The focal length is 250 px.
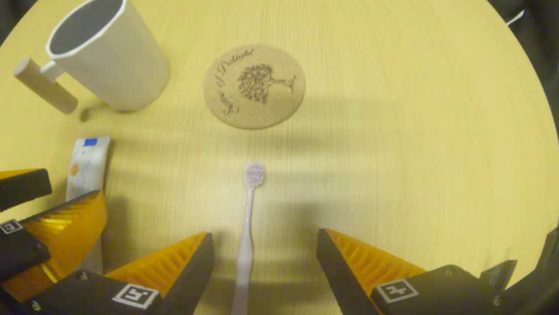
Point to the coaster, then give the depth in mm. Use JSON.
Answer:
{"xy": [254, 86], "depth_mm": 198}

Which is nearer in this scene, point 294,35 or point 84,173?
point 84,173

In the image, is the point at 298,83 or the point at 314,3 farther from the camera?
the point at 314,3

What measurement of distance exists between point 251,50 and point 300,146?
112 millimetres

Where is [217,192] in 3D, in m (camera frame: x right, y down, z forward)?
(-0.044, 0.029, 0.176)

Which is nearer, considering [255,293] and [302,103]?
[255,293]

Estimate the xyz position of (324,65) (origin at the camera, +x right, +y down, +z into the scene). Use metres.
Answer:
(0.043, -0.094, 0.212)

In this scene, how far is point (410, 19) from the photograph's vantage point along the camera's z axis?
0.24 meters

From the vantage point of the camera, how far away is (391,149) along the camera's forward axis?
0.19 metres

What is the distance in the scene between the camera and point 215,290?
155 mm

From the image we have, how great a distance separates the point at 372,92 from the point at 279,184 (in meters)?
0.12

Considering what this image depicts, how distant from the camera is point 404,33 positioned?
9.09 inches

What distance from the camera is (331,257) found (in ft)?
0.44

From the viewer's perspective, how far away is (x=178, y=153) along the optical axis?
0.18 metres

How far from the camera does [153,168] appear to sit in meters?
0.18

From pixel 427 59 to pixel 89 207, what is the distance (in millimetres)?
334

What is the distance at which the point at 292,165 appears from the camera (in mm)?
184

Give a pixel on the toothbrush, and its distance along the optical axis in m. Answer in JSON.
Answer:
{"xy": [244, 254], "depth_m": 0.160}

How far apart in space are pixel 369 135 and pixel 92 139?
0.775ft
